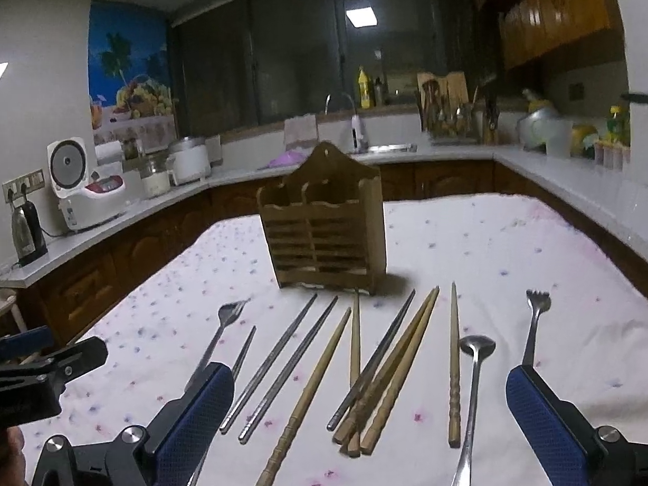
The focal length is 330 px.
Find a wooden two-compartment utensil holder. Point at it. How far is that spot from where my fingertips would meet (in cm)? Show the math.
Where the fingertips would meet: pixel (371, 360), depth ~ 12.9 cm
Wooden two-compartment utensil holder: pixel (323, 236), depth ~ 38.9 cm
Forward = object depth - fingertip depth = 38.9 - 12.9 = 26.0 cm
Right of the fingertips ~ -5.5 cm
Down from the fingertips ~ -7.9 cm
Total distance = sqrt(forward**2 + right**2 + down**2) = sqrt(26.0**2 + (-5.5)**2 + (-7.9)**2) = 27.7 cm
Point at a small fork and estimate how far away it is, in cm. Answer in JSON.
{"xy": [534, 326], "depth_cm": 29.8}
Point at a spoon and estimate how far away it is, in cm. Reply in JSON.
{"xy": [461, 485], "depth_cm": 16.6}
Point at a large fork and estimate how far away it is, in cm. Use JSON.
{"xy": [218, 331], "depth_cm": 35.3}
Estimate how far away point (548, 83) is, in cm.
157.5
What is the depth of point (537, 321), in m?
0.304
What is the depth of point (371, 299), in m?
0.391
